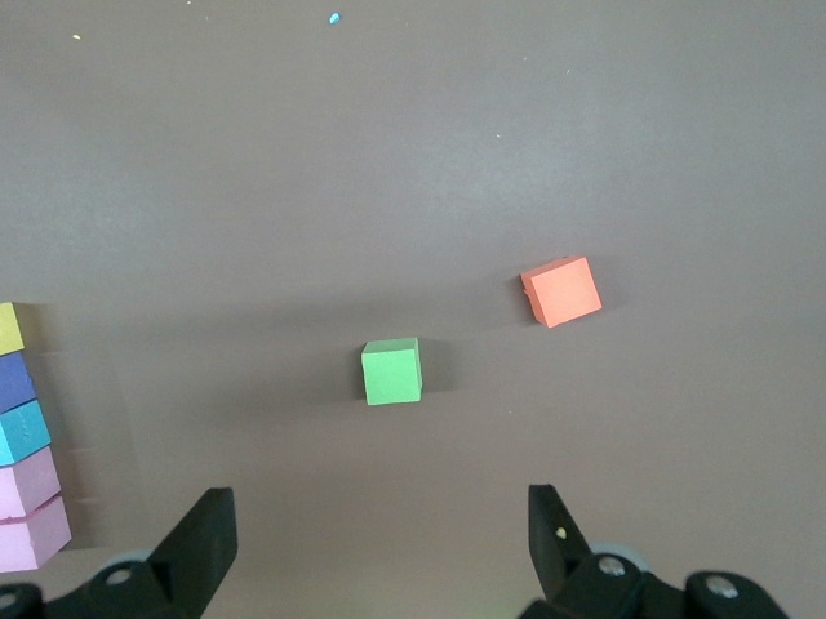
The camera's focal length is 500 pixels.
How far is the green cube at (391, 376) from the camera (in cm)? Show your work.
Real size ≈ 7.0 cm
Opposite edges: (389, 341), (394, 403)
Size in the image = sqrt((394 - 389)^2 + (403 - 341)^2) = 62 px
Depth = focal length * real size / size in the image = 500 * 7.0 / 62 = 56.5 cm
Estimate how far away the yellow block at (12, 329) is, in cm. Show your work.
Real size ≈ 5.7 cm
Opposite edges: (12, 304), (12, 351)
Size in the image = 351 - 304 = 47 px
Depth = focal length * real size / size in the image = 500 * 5.7 / 47 = 60.6 cm
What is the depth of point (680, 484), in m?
0.626
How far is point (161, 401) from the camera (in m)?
0.622
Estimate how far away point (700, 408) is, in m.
0.609
